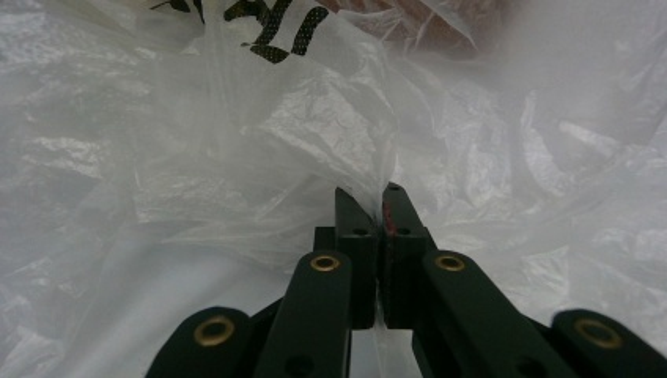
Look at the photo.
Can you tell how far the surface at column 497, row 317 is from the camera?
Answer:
0.06 m
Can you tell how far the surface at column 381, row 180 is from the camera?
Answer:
0.12 m
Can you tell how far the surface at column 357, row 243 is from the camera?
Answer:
0.08 m
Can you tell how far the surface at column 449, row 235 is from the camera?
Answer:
0.17 m
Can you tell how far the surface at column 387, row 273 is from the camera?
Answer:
0.08 m
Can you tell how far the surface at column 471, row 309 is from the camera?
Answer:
0.06 m
